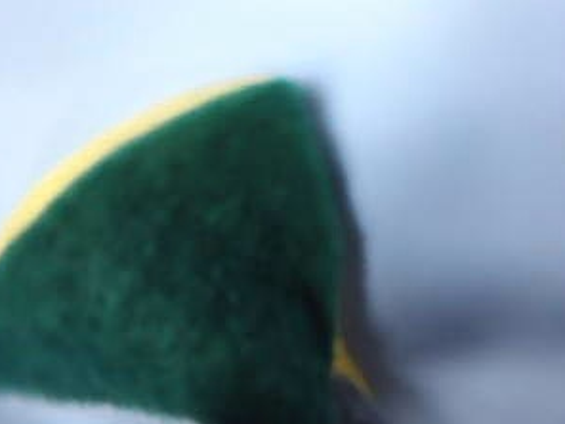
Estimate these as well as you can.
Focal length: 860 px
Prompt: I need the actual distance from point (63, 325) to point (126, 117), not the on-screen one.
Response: 4.2 cm

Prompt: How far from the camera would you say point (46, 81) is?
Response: 17.1 cm

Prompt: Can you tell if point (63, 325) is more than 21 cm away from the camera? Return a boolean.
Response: false

